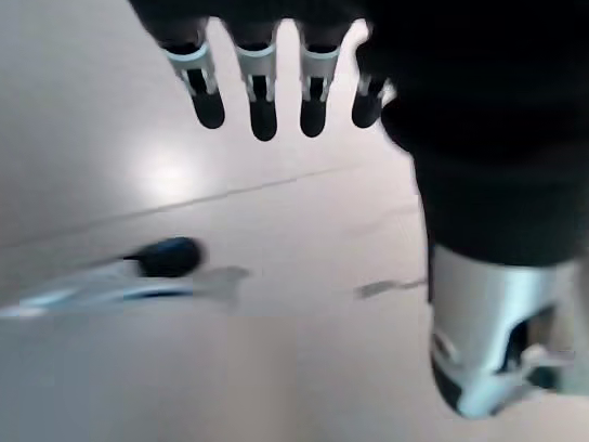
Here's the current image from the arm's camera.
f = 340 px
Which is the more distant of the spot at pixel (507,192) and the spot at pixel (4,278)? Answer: The spot at pixel (4,278)
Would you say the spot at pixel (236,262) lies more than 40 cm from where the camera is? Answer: Yes
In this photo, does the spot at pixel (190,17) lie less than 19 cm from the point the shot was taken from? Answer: Yes
